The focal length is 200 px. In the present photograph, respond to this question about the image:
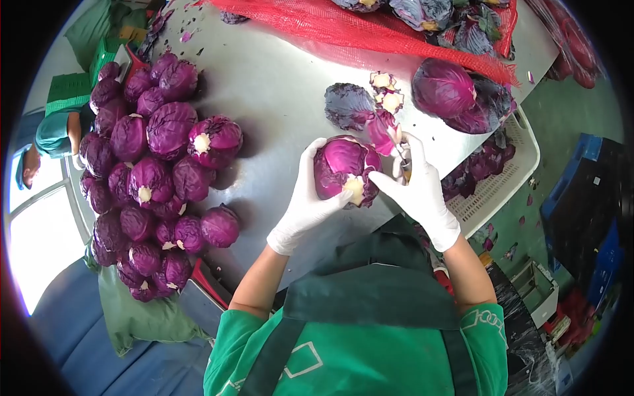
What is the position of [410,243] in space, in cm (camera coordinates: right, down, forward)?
(20.7, 10.1, 43.9)

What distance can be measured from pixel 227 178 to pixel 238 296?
0.909ft

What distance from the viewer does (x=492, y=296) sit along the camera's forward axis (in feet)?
0.704

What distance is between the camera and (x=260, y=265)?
308 millimetres

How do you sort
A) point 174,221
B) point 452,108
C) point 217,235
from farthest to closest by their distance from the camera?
1. point 174,221
2. point 217,235
3. point 452,108

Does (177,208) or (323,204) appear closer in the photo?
(323,204)

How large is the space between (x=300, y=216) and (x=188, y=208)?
405 mm

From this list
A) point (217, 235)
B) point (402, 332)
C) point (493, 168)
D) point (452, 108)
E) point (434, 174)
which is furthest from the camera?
point (493, 168)

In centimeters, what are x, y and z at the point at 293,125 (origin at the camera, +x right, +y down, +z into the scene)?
(-5.7, -15.0, 38.7)

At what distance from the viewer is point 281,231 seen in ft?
1.003

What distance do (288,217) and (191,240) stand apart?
31.7cm

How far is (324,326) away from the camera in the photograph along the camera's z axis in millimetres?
191

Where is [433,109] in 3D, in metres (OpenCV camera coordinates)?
(0.208, -0.169, 0.312)

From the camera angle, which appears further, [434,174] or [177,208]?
[177,208]

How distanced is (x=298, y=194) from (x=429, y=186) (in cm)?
19.1

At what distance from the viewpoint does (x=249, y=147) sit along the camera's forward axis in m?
0.423

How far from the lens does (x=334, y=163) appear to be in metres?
0.287

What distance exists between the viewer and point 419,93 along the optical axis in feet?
1.019

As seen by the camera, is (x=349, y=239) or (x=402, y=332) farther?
(x=349, y=239)

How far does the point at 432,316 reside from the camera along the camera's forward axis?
0.191 metres

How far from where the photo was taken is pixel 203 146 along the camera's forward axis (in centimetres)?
31.2

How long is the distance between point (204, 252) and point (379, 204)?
51.1cm

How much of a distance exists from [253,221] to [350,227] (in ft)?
0.783
